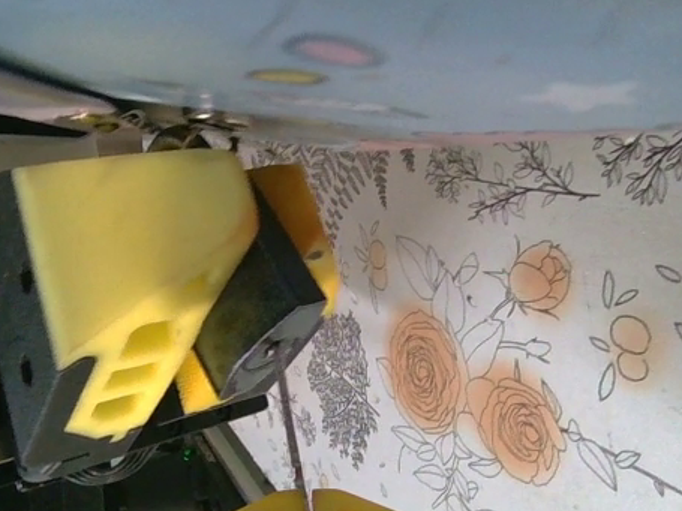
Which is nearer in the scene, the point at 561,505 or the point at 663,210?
the point at 663,210

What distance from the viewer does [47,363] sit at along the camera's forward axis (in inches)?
3.46

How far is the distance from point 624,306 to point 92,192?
103 mm

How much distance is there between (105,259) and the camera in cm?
8.7

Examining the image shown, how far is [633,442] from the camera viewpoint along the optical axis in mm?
120

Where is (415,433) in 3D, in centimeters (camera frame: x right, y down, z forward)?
(2.4, 5.8, 19.0)

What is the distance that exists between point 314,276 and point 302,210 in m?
0.012

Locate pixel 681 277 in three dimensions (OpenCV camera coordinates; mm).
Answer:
(62, 4, 111)

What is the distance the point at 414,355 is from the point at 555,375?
0.058 meters

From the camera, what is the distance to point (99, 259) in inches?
3.42

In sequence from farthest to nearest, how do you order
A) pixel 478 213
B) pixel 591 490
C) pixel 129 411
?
pixel 478 213, pixel 591 490, pixel 129 411

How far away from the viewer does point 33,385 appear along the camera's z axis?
9.4 centimetres

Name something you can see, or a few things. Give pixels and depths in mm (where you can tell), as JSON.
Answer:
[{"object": "tin", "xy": [448, 12]}, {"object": "padlock", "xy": [266, 304], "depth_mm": 95}, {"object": "flowered table", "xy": [598, 357], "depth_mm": 127}]

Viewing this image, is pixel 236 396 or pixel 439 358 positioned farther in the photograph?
pixel 439 358

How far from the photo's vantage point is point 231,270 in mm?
92

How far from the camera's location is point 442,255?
0.567ft

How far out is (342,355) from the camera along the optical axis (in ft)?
0.765

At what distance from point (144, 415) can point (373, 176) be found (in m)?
0.120
